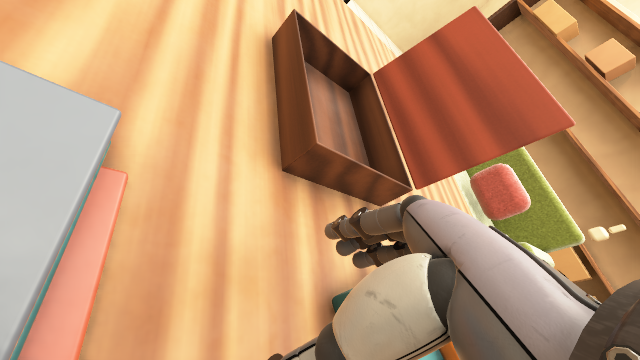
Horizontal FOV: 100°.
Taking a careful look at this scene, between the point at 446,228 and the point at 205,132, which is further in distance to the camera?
the point at 205,132

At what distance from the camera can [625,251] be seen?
2.751 meters

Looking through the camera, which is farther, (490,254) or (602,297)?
(602,297)

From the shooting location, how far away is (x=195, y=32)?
0.871ft

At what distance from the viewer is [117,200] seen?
0.471 feet

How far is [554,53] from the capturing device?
3695 mm

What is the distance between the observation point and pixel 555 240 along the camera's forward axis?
2.046m

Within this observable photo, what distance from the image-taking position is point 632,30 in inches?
118.75

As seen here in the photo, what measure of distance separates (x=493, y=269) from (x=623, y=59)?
14.676 ft

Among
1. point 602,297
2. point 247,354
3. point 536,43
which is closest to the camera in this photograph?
point 247,354

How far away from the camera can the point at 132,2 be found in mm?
227

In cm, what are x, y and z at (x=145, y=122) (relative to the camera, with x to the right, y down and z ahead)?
(-11.8, -3.9, 18.4)

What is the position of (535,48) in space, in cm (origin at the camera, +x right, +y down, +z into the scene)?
(308.1, -188.0, 388.6)

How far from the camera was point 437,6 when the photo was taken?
18.012ft

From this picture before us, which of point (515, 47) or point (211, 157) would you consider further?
point (515, 47)

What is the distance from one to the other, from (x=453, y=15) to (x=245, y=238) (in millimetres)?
7109

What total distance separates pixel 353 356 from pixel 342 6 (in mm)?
867

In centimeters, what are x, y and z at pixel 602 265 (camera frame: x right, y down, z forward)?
(295.1, 89.3, 283.9)

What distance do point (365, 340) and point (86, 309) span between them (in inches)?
4.74

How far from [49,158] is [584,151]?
412.9 centimetres

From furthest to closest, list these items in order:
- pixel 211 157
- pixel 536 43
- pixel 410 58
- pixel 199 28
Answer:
pixel 536 43 → pixel 410 58 → pixel 199 28 → pixel 211 157

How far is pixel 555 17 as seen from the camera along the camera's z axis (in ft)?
11.372

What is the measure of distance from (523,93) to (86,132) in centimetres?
37.4
